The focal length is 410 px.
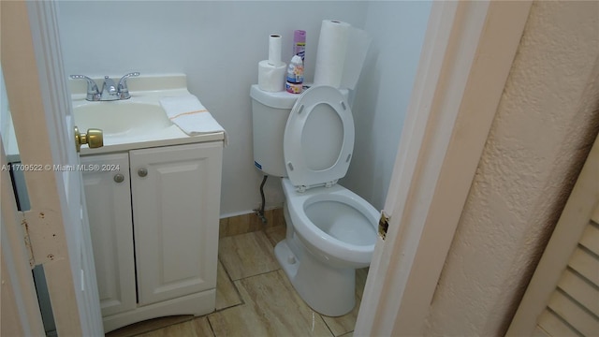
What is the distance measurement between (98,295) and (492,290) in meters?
1.26

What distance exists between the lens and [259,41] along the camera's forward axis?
1788 millimetres

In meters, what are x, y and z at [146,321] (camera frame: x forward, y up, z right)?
(1.64, -0.61, -0.61)

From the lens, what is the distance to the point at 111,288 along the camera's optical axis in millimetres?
1453

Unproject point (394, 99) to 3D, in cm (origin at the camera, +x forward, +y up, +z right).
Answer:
(185, 31, 43)

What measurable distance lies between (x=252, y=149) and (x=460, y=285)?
1447 millimetres

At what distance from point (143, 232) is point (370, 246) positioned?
0.82 metres

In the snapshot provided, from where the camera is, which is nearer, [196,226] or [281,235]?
[196,226]

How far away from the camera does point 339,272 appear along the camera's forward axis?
5.59 ft

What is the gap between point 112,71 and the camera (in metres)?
1.57

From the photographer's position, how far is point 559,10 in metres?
0.50

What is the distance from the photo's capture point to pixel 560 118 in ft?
1.65

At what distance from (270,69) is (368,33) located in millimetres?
560

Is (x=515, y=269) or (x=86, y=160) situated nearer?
(x=515, y=269)

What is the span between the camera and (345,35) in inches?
68.2

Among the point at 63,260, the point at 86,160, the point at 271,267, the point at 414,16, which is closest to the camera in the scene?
the point at 63,260

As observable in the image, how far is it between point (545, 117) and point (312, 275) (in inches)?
54.5

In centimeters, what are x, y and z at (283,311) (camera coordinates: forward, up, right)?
(175, -61, -7)

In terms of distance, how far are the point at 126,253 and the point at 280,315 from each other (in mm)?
682

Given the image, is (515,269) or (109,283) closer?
(515,269)

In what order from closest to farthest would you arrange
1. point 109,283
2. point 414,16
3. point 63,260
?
1. point 63,260
2. point 109,283
3. point 414,16

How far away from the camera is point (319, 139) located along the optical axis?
1.78 m

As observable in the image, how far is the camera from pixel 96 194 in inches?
49.9
